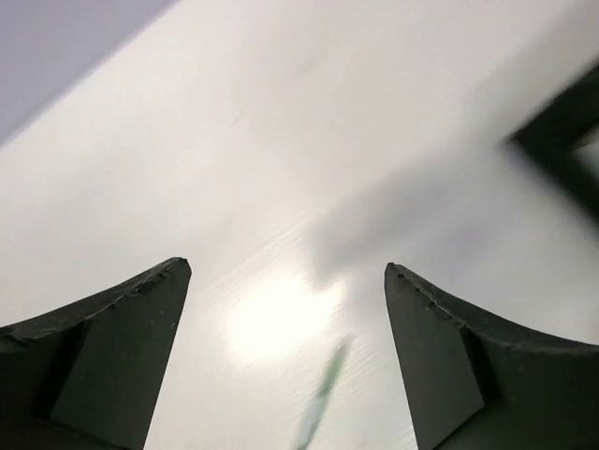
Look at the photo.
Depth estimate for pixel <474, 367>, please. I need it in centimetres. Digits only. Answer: 7.4
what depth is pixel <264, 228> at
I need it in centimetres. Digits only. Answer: 33.6
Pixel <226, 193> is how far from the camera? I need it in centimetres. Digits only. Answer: 34.5
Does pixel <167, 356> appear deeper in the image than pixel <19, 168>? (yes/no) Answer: no
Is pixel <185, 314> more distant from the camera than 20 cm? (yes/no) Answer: yes
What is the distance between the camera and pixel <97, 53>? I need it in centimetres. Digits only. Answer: 38.5
